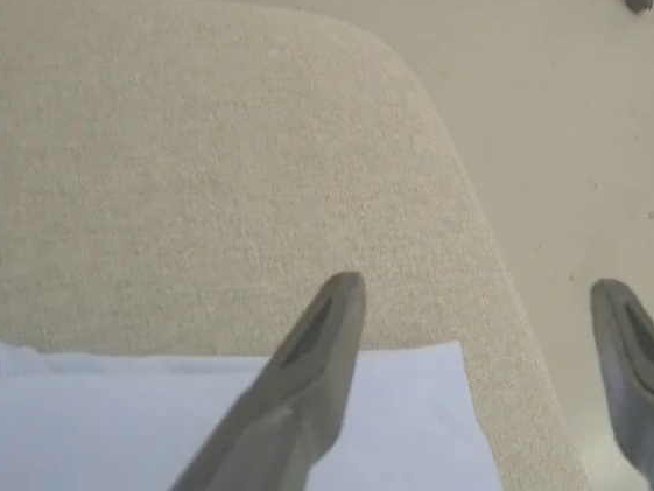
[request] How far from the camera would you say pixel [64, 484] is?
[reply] Around 234 millimetres.
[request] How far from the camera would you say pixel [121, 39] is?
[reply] Around 333 millimetres.
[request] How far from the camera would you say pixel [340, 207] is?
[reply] Around 323 millimetres.
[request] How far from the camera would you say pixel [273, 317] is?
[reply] Around 283 millimetres.
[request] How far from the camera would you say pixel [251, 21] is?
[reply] Around 368 millimetres.
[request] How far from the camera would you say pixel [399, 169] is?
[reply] Around 345 millimetres.
